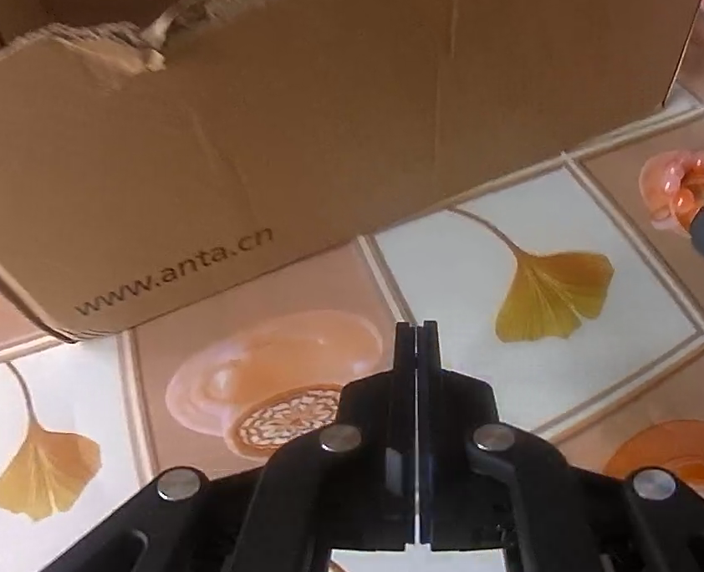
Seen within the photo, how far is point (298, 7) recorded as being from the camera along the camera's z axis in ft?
0.35

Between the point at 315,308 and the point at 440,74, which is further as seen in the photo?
the point at 315,308

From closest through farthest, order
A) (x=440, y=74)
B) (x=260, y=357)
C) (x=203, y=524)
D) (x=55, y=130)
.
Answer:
1. (x=203, y=524)
2. (x=55, y=130)
3. (x=440, y=74)
4. (x=260, y=357)

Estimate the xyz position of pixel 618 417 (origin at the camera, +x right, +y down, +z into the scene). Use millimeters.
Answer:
(81, 44, 142)

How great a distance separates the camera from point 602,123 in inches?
7.83

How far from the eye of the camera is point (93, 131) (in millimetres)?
112

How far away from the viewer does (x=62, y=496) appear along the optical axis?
0.479 ft

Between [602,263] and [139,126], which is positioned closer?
[139,126]

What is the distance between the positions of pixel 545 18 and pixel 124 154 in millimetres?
132

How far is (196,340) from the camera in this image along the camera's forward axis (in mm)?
175

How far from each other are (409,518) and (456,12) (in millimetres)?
125

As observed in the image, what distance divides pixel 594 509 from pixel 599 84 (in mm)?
169

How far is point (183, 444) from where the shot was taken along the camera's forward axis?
155 mm

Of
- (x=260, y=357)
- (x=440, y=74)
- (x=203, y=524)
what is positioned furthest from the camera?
(x=260, y=357)

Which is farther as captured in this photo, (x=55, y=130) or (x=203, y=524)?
(x=55, y=130)

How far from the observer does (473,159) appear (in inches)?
7.19

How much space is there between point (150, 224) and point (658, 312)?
171 millimetres

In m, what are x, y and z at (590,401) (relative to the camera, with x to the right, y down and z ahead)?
(0.073, 0.038, 0.146)

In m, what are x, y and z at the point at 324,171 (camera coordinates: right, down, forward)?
(-0.009, -0.035, 0.158)

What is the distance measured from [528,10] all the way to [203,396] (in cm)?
16.1

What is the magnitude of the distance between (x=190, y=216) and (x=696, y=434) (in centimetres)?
17.2

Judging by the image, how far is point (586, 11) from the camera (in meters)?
0.14

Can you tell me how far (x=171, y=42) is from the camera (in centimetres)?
10.2
